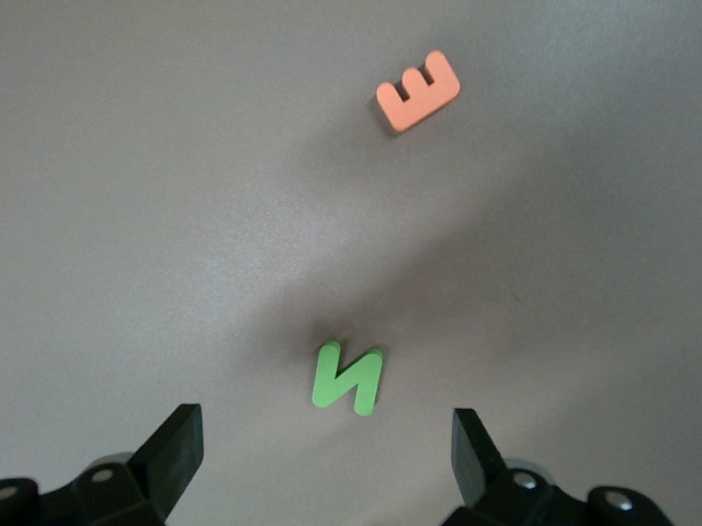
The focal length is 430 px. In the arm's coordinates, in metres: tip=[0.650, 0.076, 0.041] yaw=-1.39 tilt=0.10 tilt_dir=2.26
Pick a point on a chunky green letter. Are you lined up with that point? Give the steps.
Chunky green letter: pixel (362, 373)
Where the gripper would land: (339, 386)
Offset right in the picture: about 0.010 m
Offset up in the picture: about 0.007 m
Picture right, in the arm's axes = (cos(yaw), sin(yaw)) = (cos(-1.39), sin(-1.39)) = (0.180, -0.984)
Picture up, in the arm's axes = (-sin(yaw), cos(yaw)) = (0.984, 0.180)
Move = offset right * picture right + offset up * picture up = 0.010 * (0.180, -0.984) + 0.007 * (0.984, 0.180) = (0.009, -0.009) m
Goal = tip + move = (0.650, 0.076) + (0.009, -0.009) = (0.659, 0.067) m
Length of the move = sqrt(0.009^2 + (-0.009)^2) = 0.013 m
Lined up (within 0.02 m)? 0.013 < 0.02, so yes
